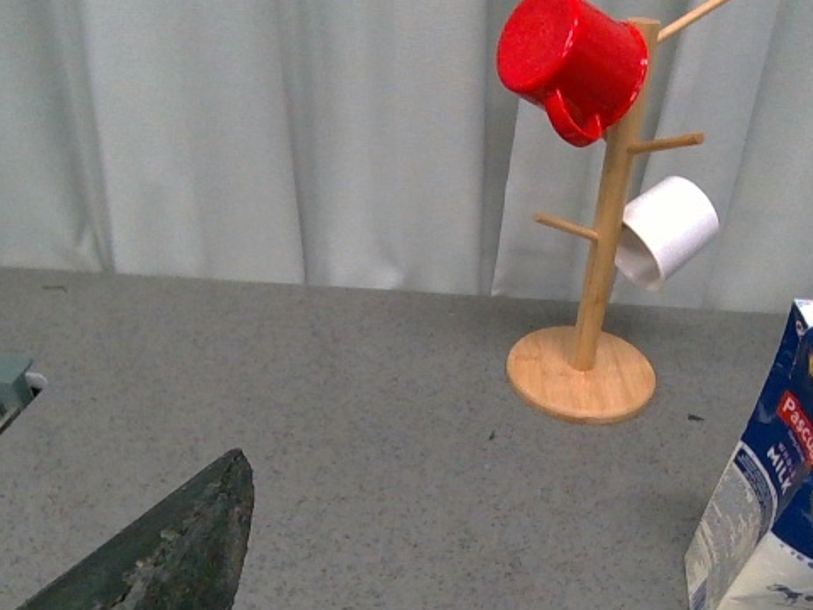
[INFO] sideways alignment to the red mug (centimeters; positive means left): -5.5
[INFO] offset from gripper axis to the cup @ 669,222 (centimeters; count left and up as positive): (-14.7, -10.3)
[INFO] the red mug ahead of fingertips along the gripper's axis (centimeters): 34.4
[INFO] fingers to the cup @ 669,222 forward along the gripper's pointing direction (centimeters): 41.2
